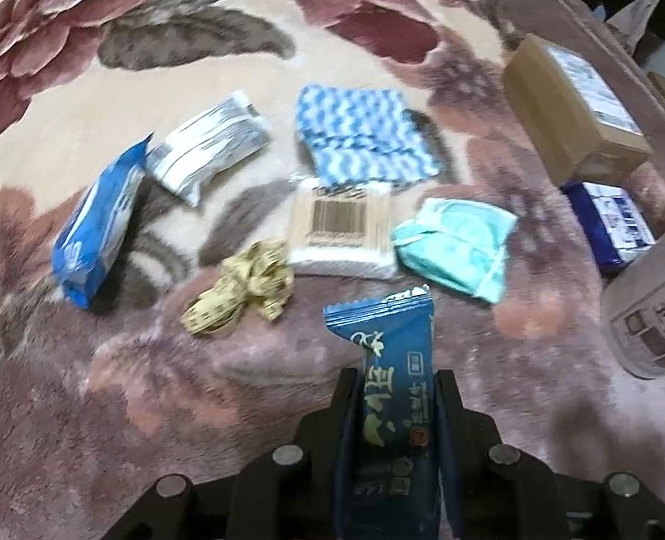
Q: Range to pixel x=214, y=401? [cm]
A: 24.0 cm
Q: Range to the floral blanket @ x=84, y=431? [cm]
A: 21.7 cm
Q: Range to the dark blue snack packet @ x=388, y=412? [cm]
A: 10.0 cm
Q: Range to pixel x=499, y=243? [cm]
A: 26.1 cm
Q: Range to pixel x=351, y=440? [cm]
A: 9.4 cm
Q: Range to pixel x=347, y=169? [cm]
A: 27.7 cm
